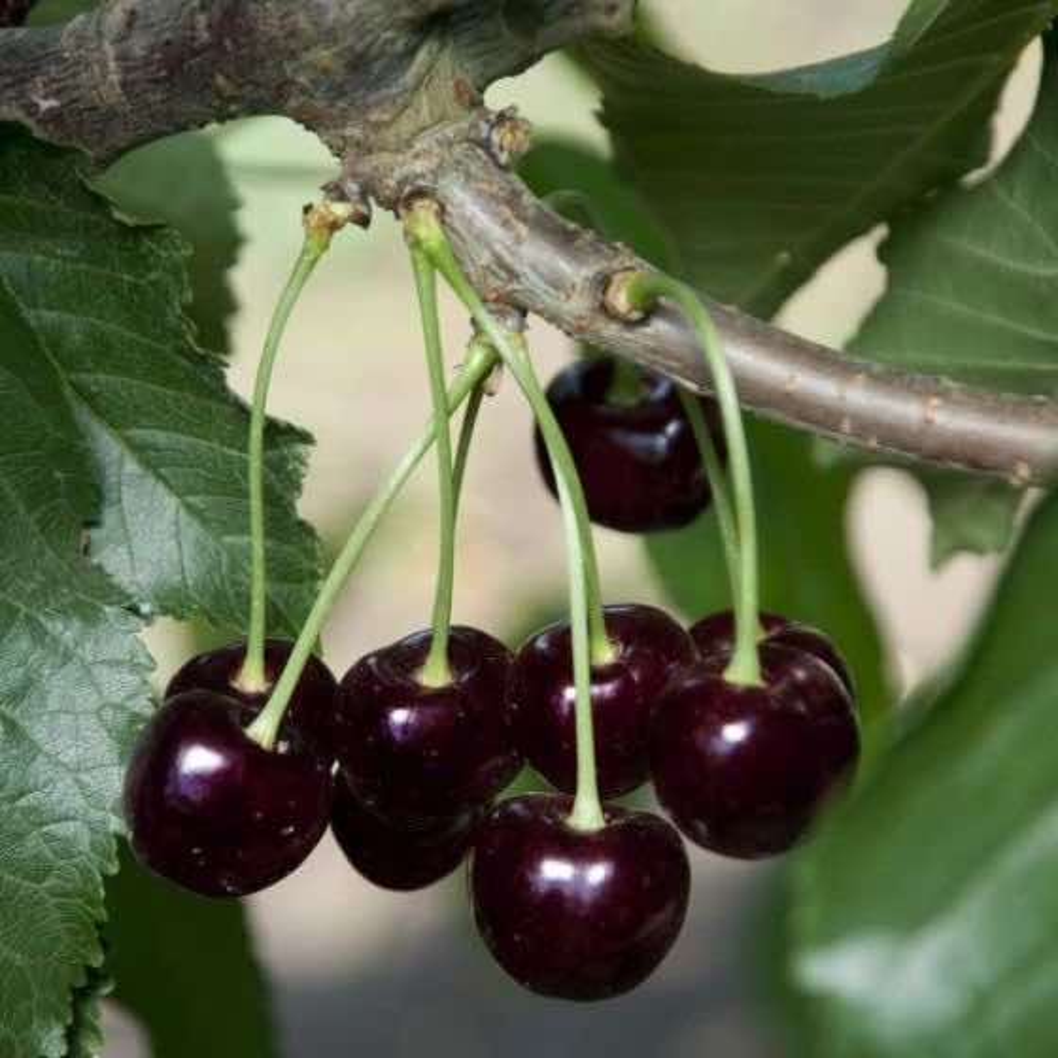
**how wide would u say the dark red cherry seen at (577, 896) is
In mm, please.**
25 mm

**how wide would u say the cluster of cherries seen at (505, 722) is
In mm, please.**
85 mm

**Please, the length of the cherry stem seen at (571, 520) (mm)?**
74 mm

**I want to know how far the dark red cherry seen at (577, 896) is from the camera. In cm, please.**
37.5 cm

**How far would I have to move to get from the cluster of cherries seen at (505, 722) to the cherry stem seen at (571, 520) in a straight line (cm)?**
2.9 cm

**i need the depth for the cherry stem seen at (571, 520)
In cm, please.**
38.8 cm

